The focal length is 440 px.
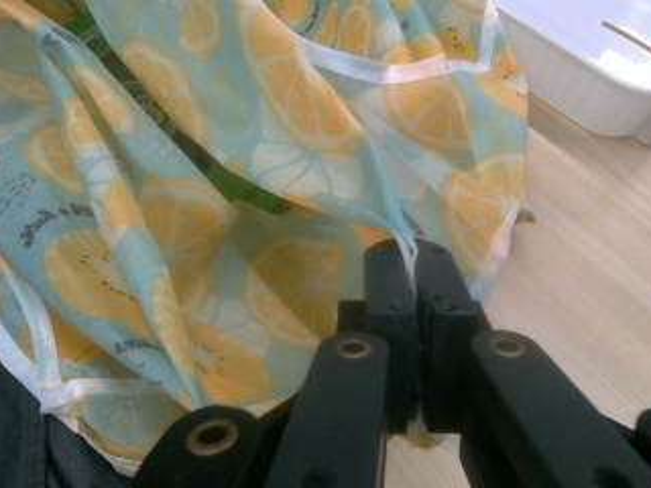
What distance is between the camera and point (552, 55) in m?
0.19

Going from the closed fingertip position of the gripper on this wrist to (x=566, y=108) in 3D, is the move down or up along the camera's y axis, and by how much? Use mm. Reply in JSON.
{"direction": "up", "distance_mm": 72}

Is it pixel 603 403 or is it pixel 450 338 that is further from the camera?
pixel 603 403

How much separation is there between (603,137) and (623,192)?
0.107ft

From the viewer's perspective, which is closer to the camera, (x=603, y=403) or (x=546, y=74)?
(x=603, y=403)

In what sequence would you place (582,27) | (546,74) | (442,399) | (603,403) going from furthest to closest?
(582,27) > (546,74) > (603,403) > (442,399)

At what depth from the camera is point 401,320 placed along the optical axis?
0.07 meters

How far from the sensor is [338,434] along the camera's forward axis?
5.2cm

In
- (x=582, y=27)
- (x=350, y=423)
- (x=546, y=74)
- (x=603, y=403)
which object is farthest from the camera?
(x=582, y=27)

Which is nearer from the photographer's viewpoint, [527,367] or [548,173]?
[527,367]

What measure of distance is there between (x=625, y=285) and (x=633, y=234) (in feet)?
0.09

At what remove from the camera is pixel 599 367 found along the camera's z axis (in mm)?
171

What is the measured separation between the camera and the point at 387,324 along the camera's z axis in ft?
0.24

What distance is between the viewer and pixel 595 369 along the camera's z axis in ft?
0.56

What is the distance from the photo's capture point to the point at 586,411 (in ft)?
0.17

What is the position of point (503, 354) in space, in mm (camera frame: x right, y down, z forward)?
(27, 17, 65)

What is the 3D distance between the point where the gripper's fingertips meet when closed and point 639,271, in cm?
14.3

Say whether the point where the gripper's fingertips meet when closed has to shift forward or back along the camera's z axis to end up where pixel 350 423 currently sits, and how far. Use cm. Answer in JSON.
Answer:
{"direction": "back", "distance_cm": 5.7}

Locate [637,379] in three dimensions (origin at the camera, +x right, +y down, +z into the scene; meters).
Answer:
(0.126, 0.055, 0.168)

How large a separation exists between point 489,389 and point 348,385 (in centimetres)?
2.0

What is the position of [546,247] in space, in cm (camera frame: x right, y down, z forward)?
(10.1, 0.1, 19.4)

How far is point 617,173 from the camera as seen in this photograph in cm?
20.7

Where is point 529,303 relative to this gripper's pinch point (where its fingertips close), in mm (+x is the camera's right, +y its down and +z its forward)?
(70, 20, 73)

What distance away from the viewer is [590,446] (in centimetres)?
4.7

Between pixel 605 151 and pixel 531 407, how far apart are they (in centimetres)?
20.7

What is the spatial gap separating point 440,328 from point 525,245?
14.3 cm

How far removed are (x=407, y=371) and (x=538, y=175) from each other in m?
0.17
